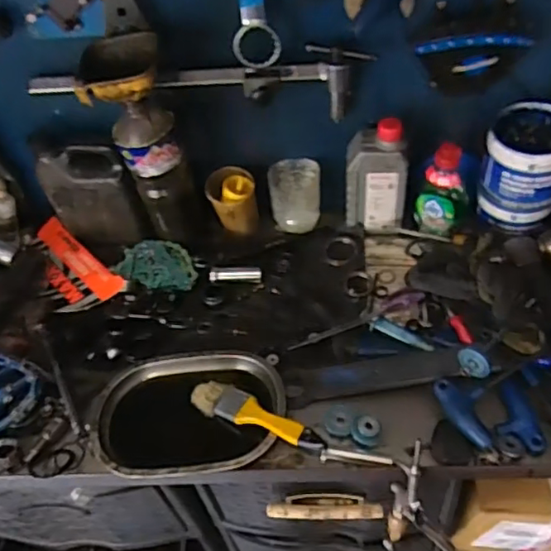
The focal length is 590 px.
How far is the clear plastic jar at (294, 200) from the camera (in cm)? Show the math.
Edges: (293, 158), (293, 233)
Physical span across the line of sight ≈ 11.1 cm
Span in pixels = 233 − 158 = 75 px
Depth = focal length × physical span / span in pixels = 590 × 11.1 / 75 = 87.3 cm
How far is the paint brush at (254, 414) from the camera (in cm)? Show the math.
Edges: (190, 396), (325, 442)
Physical span across the line of sight ≈ 15.9 cm
Span in pixels = √((325 − 190)² + (442 − 396)²) = 143 px
Depth = focal length × physical span / span in pixels = 590 × 15.9 / 143 = 65.6 cm
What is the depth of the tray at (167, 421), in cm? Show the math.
Edges: (92, 427), (286, 406)
Physical span across the line of sight ≈ 22.6 cm
Span in pixels = √((286 − 92)² + (427 − 406)²) = 195 px
Depth = focal length × physical span / span in pixels = 590 × 22.6 / 195 = 68.4 cm
